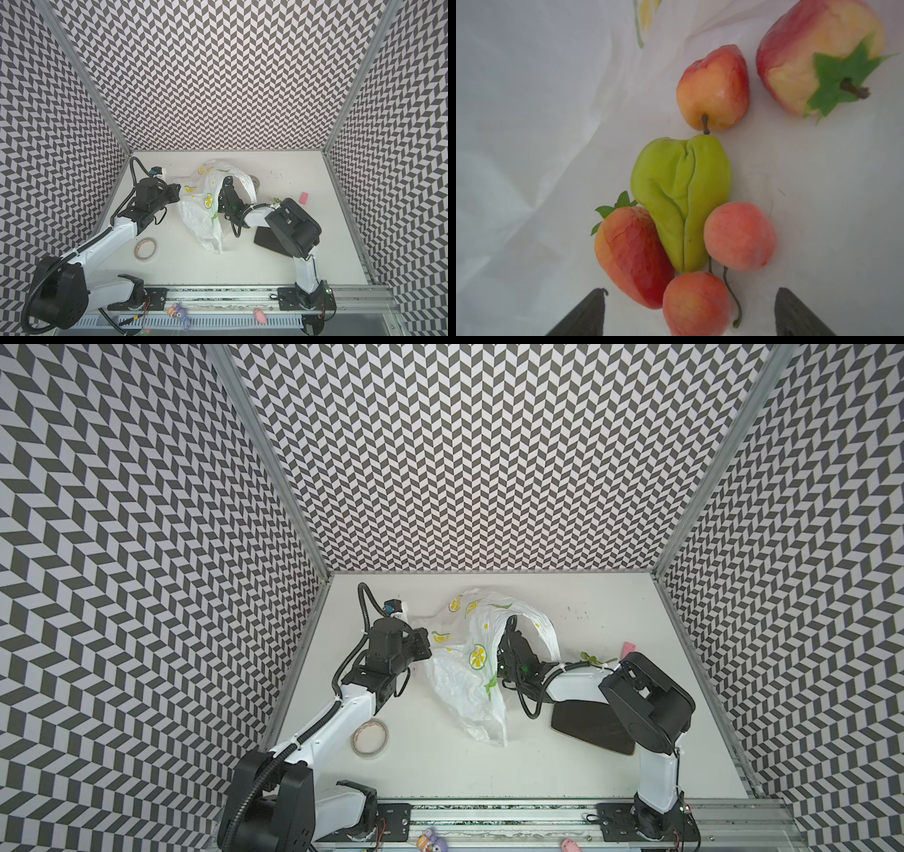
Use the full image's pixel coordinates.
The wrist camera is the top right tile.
(1) What vertical correction in the tool frame aligns the tool tip with the green ribbed fruit at (681, 200)? I need it in m. A rough figure will do. Answer in JSON. Positive means up.
Solution: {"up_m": 0.02}
(2) How far forward is the green ribbed fruit at (681, 200), measured from the fingertips along where the gripper points? I need it in m. A rough figure will do. Answer in JSON.
Solution: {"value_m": 0.04}
